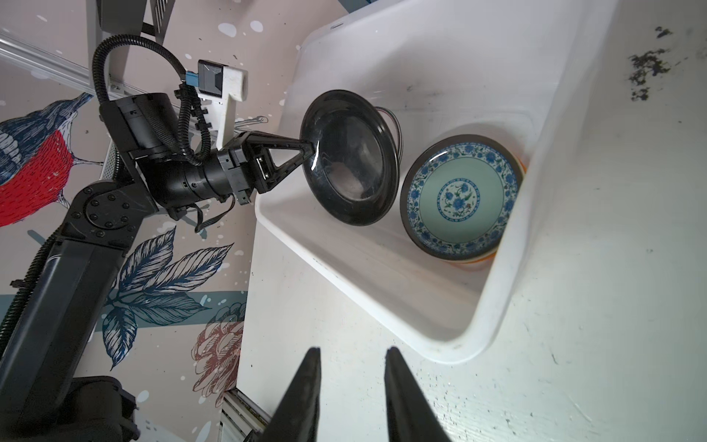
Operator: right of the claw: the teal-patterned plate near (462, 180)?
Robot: Yes.
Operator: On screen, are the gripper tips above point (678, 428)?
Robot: Yes.
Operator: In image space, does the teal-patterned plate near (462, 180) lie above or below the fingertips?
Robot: Above.
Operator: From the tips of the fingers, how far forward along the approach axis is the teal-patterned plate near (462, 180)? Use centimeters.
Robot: Approx. 24.6 cm.
